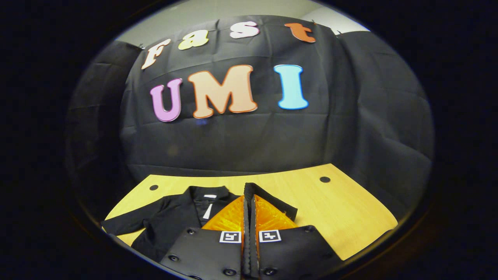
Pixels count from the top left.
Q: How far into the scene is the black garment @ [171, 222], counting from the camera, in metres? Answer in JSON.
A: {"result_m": 0.308}
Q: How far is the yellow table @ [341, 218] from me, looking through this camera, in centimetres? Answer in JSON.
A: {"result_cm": 27.3}
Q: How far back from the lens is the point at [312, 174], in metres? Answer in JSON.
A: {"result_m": 0.594}
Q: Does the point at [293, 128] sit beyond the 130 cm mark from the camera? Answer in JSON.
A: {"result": false}
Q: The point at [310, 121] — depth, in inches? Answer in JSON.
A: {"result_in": 25.3}
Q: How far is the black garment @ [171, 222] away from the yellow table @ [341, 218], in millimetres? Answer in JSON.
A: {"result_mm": 564}
